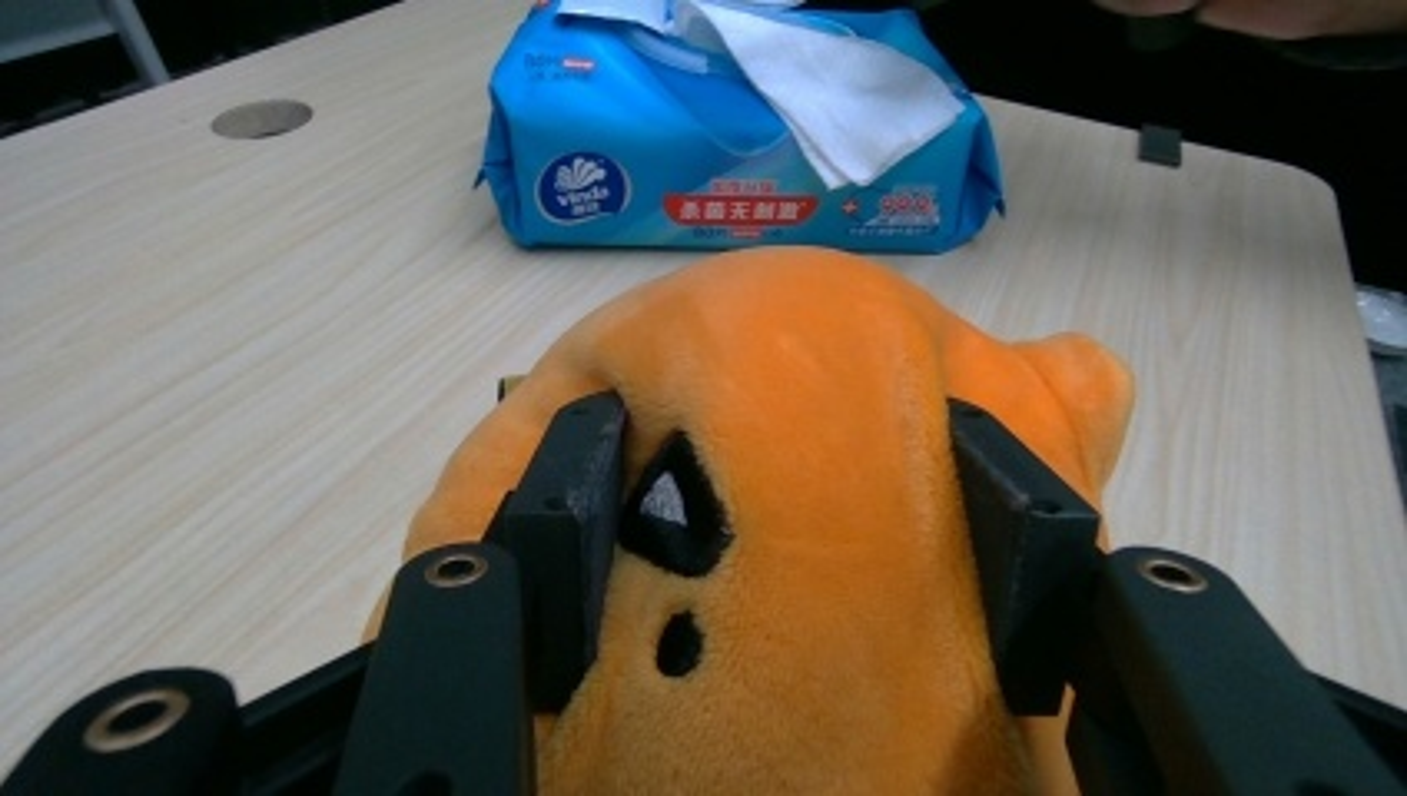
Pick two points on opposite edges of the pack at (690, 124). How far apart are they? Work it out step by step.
Real size ≈ 19.2 cm
Edge pixels: (490, 121), (991, 130)
Apparent size = √((991 - 490)² + (130 - 121)²) = 501 px
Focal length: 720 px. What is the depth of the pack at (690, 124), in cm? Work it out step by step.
Distance = focal length · real size / apparent size = 720 · 19.2 / 501 = 27.6 cm
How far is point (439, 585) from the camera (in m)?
0.066
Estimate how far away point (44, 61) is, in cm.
159.1
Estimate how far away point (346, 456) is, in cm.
22.1
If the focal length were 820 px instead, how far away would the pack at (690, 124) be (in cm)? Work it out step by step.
Distance = focal length · real size / apparent size = 820 · 19.2 / 501 = 31.4 cm
